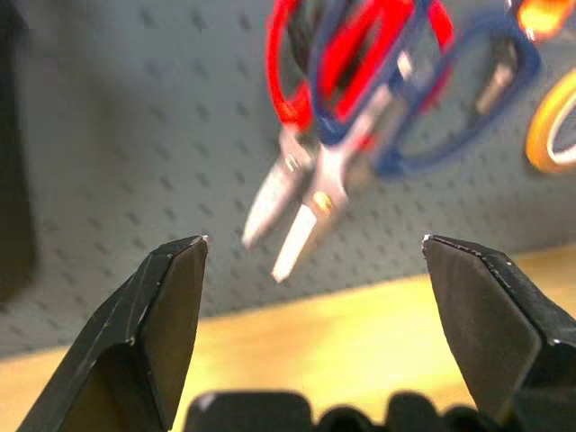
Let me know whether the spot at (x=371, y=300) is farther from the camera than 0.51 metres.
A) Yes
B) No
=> B) No
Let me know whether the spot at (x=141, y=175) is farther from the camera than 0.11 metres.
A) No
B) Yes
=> B) Yes
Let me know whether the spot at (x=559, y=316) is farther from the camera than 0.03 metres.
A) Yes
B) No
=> A) Yes
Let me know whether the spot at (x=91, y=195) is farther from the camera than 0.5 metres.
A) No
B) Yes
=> A) No
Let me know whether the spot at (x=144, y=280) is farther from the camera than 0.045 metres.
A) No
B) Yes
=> B) Yes
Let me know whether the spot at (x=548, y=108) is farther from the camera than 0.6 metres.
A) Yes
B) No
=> B) No
